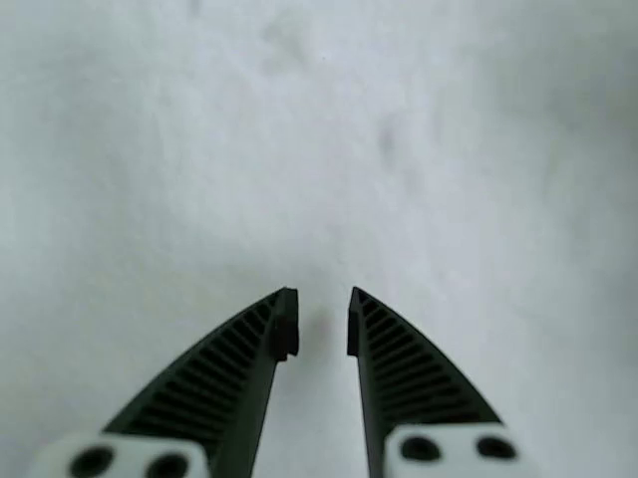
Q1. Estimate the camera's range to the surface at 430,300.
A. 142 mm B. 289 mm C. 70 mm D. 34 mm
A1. A

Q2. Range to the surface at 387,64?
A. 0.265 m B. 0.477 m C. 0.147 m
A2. C

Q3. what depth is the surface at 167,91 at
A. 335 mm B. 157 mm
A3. B

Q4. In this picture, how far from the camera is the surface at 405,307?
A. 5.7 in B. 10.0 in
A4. A

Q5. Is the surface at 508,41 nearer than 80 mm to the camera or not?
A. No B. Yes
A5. A

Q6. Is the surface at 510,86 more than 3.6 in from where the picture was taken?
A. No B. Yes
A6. B

